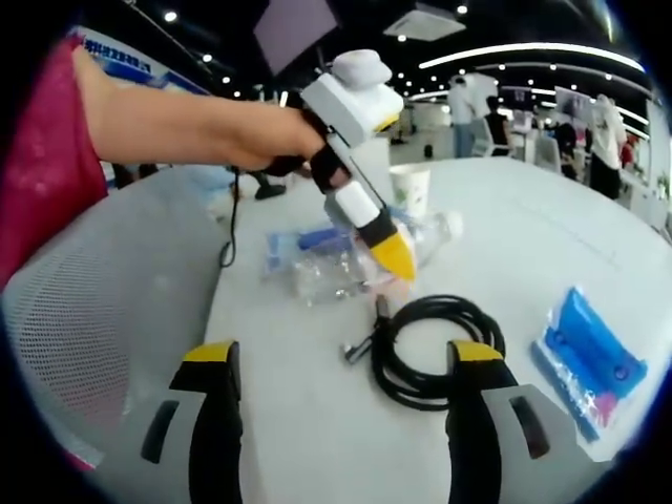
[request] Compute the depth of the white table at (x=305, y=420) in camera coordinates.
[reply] 11.9 cm, roughly.
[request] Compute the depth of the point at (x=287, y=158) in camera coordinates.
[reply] 17.8 cm, roughly.
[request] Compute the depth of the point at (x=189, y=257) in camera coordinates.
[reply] 26.0 cm, roughly.
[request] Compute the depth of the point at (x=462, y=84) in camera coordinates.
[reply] 237.6 cm, roughly.
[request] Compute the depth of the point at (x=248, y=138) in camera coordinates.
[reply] 14.3 cm, roughly.
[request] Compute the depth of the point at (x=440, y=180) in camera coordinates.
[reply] 54.8 cm, roughly.
